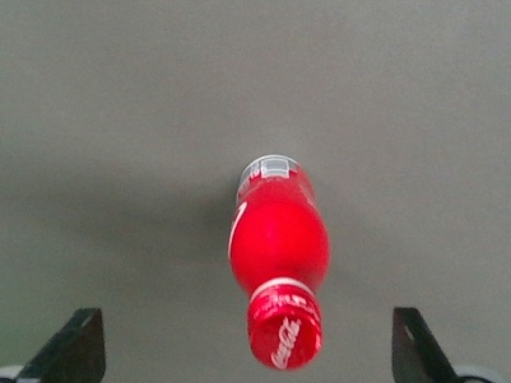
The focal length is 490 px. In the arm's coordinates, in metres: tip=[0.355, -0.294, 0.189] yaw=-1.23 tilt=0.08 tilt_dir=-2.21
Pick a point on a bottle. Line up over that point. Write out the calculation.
Bottle: pixel (279, 266)
Going straight down, the gripper lands at: (244, 257)
Gap right in the image ≈ 0.014 m
Gap up in the image ≈ -0.001 m
Image right, in the arm's axes = (cos(yaw), sin(yaw)) = (cos(-1.23), sin(-1.23)) = (0.334, -0.942)
Image up, in the arm's axes = (-sin(yaw), cos(yaw)) = (0.942, 0.334)
Move = gap right * image right + gap up * image up = 0.014 * (0.334, -0.942) + (-0.001) * (0.942, 0.334) = (0.004, -0.014) m
New position = tip + move = (0.355, -0.294) + (0.004, -0.014) = (0.359, -0.308) m
Length of the move = sqrt(0.004^2 + (-0.014)^2) = 0.015 m
Lined up to begin with (within 0.02 m)? 0.015 < 0.02, so yes
